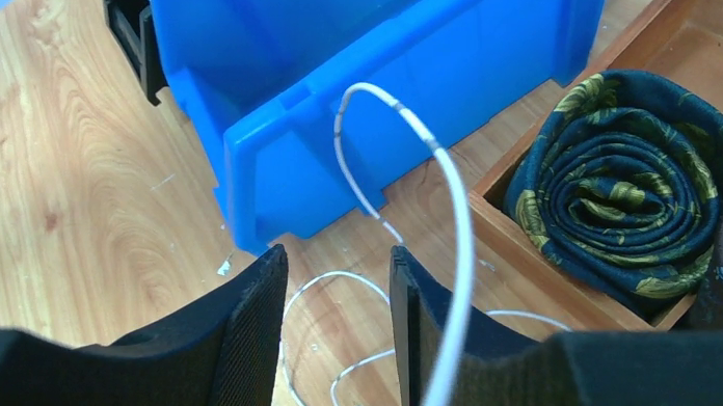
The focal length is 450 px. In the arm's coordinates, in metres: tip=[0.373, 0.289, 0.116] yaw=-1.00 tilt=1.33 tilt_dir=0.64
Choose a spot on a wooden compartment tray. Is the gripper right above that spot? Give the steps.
Wooden compartment tray: pixel (715, 34)
Where the gripper would land: (400, 316)
Error right in the image ≈ 0.182 m
Error up in the image ≈ 0.137 m
Image right, in the arm's axes = (cos(yaw), sin(yaw)) = (cos(-1.00), sin(-1.00)) = (0.540, -0.841)
Image up, in the arm's axes = (-sin(yaw), cos(yaw)) = (0.841, 0.540)
Move = error right × image right + error up × image up = 0.182 × (0.540, -0.841) + 0.137 × (0.841, 0.540) = (0.213, -0.079) m
New position = tip + move = (0.373, 0.289) + (0.213, -0.079) = (0.586, 0.210) m
Length of the move = √(0.213² + (-0.079)²) = 0.227 m
Lined up (within 0.02 m)? 0.227 ≥ 0.02, so no
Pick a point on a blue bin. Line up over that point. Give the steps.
Blue bin: pixel (454, 27)
Where the gripper would land: (400, 316)
Error right in the image ≈ 0.046 m
Error up in the image ≈ 0.094 m
Image right, in the arm's axes = (cos(yaw), sin(yaw)) = (cos(-1.00), sin(-1.00)) = (0.540, -0.841)
Image up, in the arm's axes = (-sin(yaw), cos(yaw)) = (0.841, 0.540)
Move = error right × image right + error up × image up = 0.046 × (0.540, -0.841) + 0.094 × (0.841, 0.540) = (0.104, 0.012) m
New position = tip + move = (0.373, 0.289) + (0.104, 0.012) = (0.477, 0.301) m
Length of the move = √(0.104² + 0.012²) = 0.105 m
Already lined up (within 0.02 m)? 0.105 ≥ 0.02, so no
